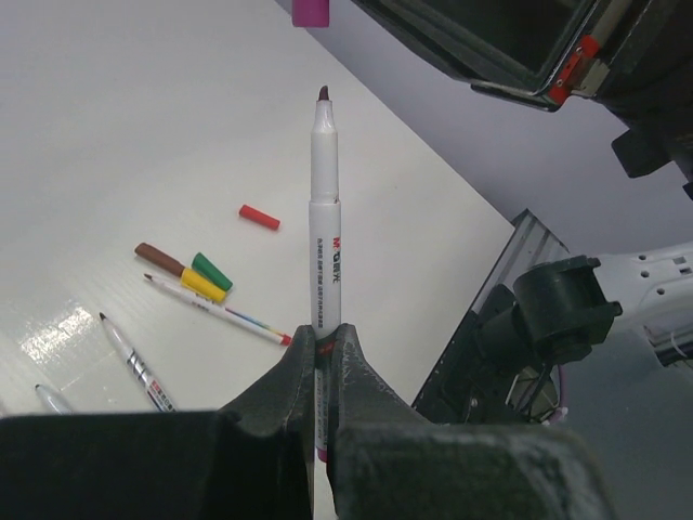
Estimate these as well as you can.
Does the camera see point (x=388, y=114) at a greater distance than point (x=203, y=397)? Yep
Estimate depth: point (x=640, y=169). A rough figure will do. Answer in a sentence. The camera sees point (x=640, y=169) at a depth of 0.22 m.
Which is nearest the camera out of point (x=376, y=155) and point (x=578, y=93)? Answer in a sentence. Of point (x=376, y=155) and point (x=578, y=93), nearest the camera position is point (x=578, y=93).
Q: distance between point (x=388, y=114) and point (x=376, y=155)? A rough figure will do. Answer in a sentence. The straight-line distance between point (x=388, y=114) and point (x=376, y=155) is 0.11 m.
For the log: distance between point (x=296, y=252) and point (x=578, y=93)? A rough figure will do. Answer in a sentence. Point (x=578, y=93) lies at a distance from point (x=296, y=252) of about 0.33 m.
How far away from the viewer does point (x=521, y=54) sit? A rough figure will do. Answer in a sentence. In camera coordinates, point (x=521, y=54) has a depth of 0.13 m.
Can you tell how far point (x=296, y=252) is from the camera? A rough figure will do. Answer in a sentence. Along the camera's viewing axis, point (x=296, y=252) is 0.44 m out.
